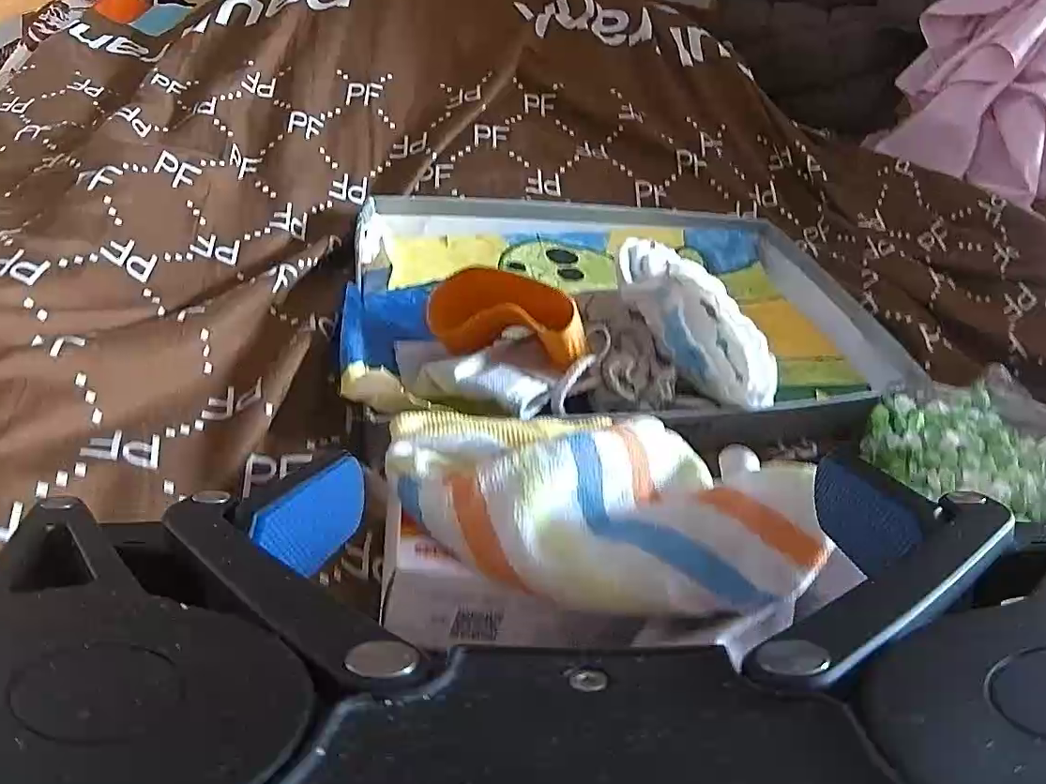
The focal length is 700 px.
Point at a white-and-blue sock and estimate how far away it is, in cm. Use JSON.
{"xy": [703, 320], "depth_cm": 37.3}
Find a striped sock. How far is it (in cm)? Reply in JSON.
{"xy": [599, 520], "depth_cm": 23.7}
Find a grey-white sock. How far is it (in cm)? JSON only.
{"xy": [487, 379], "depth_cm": 34.0}
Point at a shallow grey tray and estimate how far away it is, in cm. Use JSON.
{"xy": [829, 305], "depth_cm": 53.1}
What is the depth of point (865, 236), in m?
0.63
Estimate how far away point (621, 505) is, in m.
0.25
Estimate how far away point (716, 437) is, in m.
0.37
